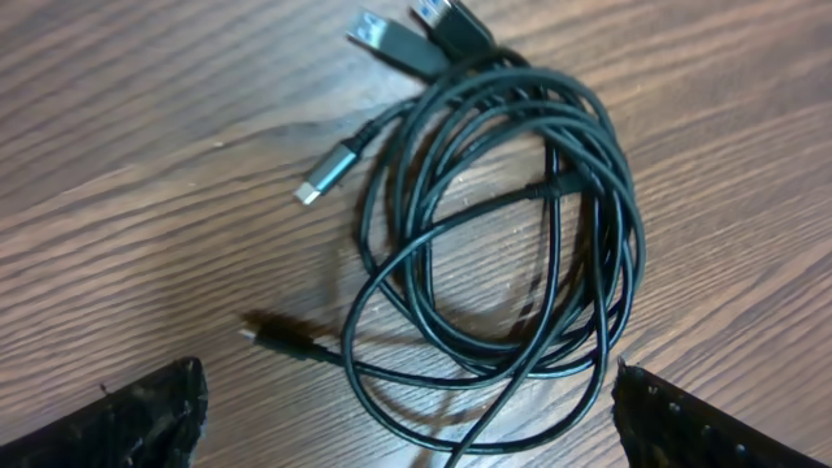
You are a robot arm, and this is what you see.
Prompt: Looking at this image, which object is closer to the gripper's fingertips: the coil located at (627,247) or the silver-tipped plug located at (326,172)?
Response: The silver-tipped plug.

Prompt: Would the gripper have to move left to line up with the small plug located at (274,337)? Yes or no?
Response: Yes.

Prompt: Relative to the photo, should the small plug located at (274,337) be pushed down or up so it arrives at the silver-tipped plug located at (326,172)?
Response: Up.

